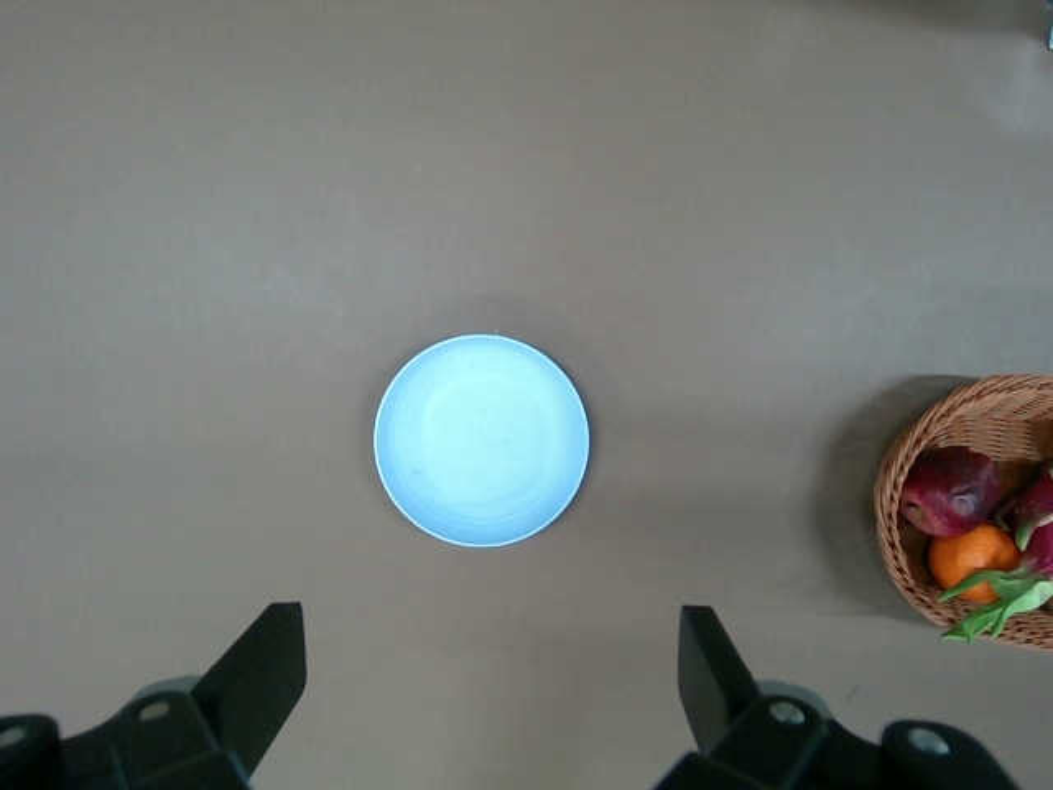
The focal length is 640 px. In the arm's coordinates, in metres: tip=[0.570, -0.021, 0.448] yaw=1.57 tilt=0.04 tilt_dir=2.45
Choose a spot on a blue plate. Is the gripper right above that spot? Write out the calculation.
Blue plate: pixel (481, 438)
Where the gripper would land: (508, 443)
Error right in the image ≈ -0.026 m
Error up in the image ≈ 0.005 m
Image right, in the arm's axes = (cos(yaw), sin(yaw)) = (cos(1.57), sin(1.57)) = (0.001, 1.000)
Image up, in the arm's axes = (-sin(yaw), cos(yaw)) = (-1.000, 0.001)
Move = error right × image right + error up × image up = -0.026 × (0.001, 1.000) + 0.005 × (-1.000, 0.001) = (-0.005, -0.026) m
Target = tip + move = (0.570, -0.021) + (-0.005, -0.026) = (0.565, -0.047) m
Distance to move = √((-0.005)² + (-0.026)²) = 0.026 m
Lined up (within 0.02 m)? 0.026 ≥ 0.02, so no
